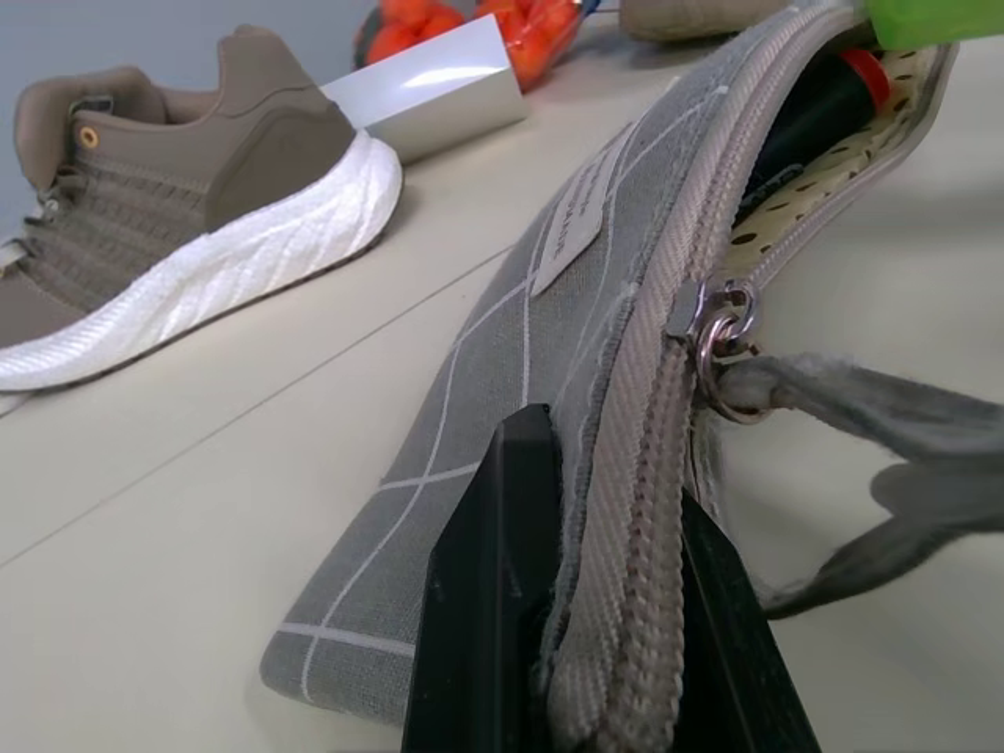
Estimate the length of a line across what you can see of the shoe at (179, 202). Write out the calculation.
Physical size ≈ 12.4 cm
Endpoints: (144, 74), (211, 319)
Apparent size = √((211 - 144)² + (319 - 74)²) = 254 px
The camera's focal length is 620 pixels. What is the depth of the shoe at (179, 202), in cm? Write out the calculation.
Distance = focal length × physical size / apparent size = 620 × 12.4 / 254 = 30.3 cm
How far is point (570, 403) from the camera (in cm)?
7.7
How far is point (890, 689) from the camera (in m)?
0.086
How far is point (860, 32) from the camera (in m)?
0.127
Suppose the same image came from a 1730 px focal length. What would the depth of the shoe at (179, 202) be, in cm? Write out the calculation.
Distance = focal length × physical size / apparent size = 1730 × 12.4 / 254 = 84.5 cm
